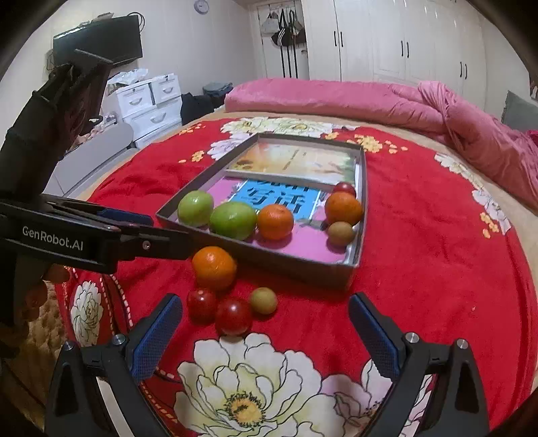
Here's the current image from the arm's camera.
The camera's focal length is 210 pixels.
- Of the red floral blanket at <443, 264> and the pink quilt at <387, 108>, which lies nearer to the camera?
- The red floral blanket.
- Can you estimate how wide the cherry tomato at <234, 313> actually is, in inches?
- Maybe 1 inch.
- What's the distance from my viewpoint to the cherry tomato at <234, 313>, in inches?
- That's 6 inches.
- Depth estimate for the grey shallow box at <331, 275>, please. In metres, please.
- 0.16 metres, roughly.
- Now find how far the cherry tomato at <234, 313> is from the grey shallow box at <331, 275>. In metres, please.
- Somewhere around 0.08 metres.
